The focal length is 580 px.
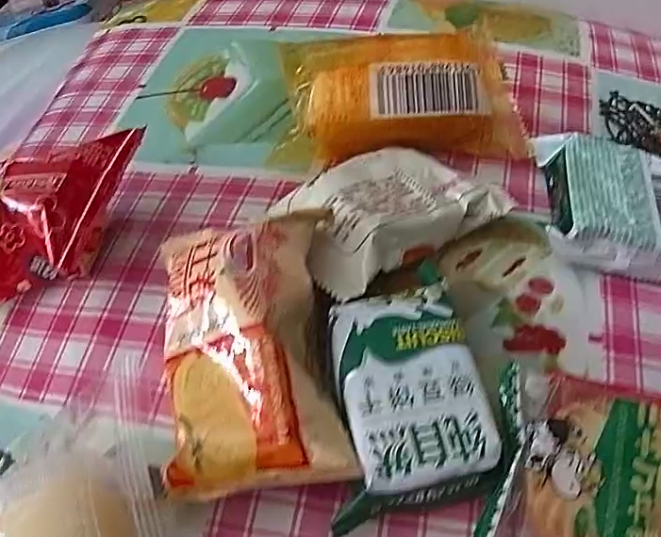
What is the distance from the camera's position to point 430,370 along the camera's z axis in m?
0.165

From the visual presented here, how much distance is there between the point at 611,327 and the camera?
0.199 m

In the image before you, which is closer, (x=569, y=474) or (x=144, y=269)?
(x=569, y=474)

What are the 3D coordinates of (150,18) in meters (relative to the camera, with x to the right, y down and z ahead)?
(-0.129, -0.174, 0.361)

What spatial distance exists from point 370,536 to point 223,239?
10.3 cm

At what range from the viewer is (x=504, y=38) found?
316 millimetres

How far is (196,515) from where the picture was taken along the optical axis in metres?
0.169

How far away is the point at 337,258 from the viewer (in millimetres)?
203

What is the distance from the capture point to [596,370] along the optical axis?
0.187 m

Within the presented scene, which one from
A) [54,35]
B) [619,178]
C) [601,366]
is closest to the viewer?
[601,366]

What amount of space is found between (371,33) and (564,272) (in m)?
0.191

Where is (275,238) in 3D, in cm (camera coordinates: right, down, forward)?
(-1.8, -1.0, 18.5)

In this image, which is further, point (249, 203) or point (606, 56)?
point (606, 56)

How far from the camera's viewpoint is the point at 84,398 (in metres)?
0.200

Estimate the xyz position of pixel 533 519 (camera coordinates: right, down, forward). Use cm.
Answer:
(5.1, 6.4, 13.1)

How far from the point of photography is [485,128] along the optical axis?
245 mm

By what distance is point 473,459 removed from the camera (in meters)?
0.148

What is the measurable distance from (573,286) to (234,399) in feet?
0.447

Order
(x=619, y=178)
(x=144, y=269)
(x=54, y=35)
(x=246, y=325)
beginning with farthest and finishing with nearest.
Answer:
(x=54, y=35), (x=144, y=269), (x=619, y=178), (x=246, y=325)

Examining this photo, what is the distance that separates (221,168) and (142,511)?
0.560 ft

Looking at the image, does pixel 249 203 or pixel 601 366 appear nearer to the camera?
pixel 601 366

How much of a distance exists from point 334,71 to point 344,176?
0.160 feet

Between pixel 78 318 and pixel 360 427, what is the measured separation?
13.5 cm
